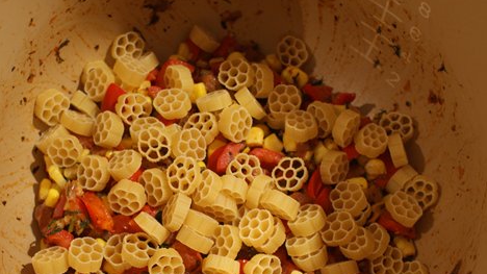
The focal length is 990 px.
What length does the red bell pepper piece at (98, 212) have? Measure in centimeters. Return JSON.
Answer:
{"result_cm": 2.3}
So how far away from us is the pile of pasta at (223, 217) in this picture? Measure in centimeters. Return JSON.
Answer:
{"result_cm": 49.3}
